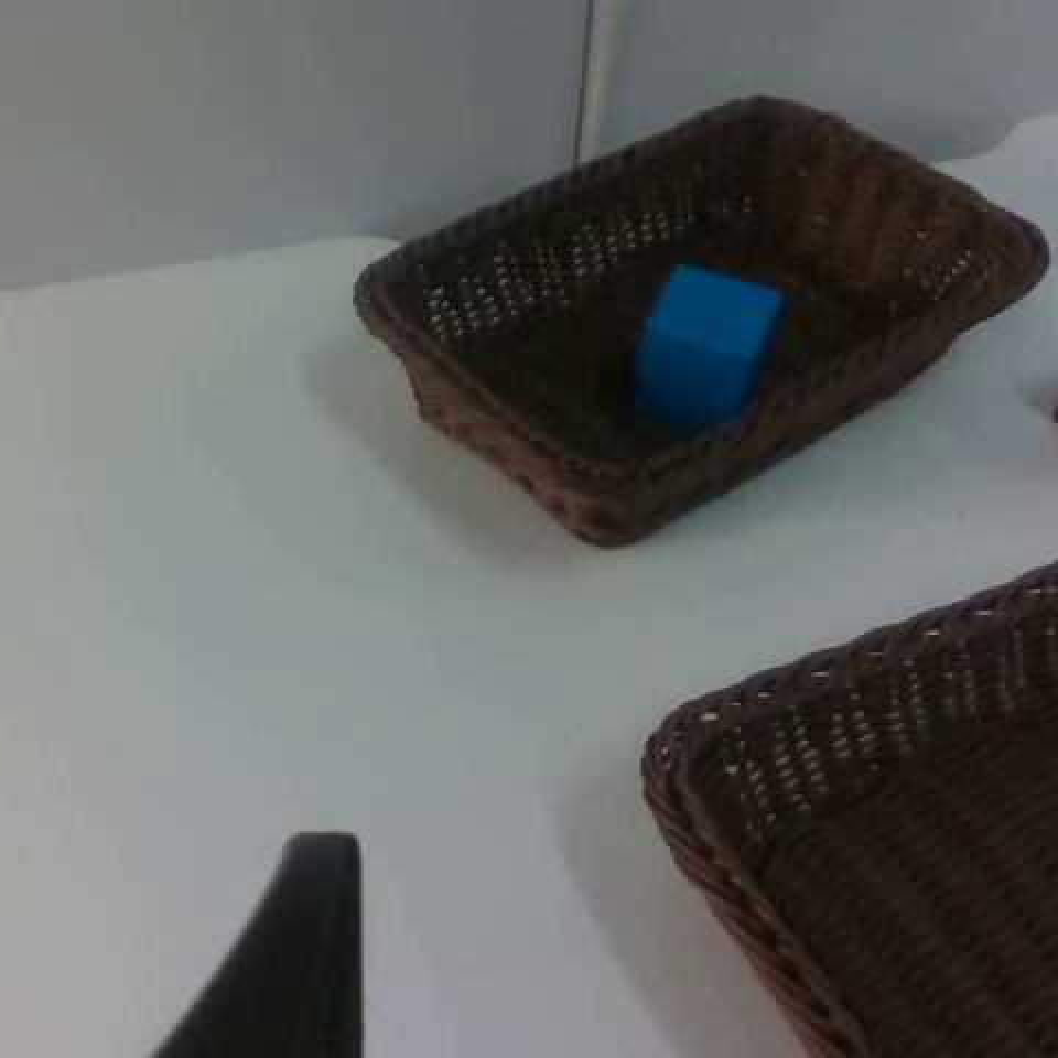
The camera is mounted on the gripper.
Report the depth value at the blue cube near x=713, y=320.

The depth is 59.9 cm.

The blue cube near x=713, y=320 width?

5.0 cm

